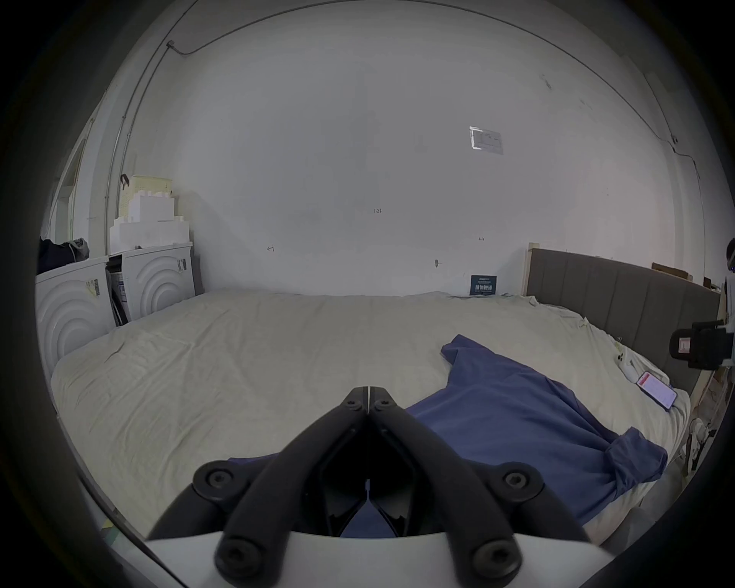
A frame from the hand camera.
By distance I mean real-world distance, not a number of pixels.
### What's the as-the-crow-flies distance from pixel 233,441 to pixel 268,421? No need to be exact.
Straight line: 8 centimetres.

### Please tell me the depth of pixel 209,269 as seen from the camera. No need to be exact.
It's roughly 127 centimetres from the lens.

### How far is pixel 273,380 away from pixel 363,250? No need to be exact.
89 centimetres or so.

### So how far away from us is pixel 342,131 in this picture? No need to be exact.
Estimated at 101 centimetres.

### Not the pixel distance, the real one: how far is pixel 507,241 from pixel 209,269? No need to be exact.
Looks like 197 centimetres.

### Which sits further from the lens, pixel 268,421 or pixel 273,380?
Pixel 273,380 lies farther out.

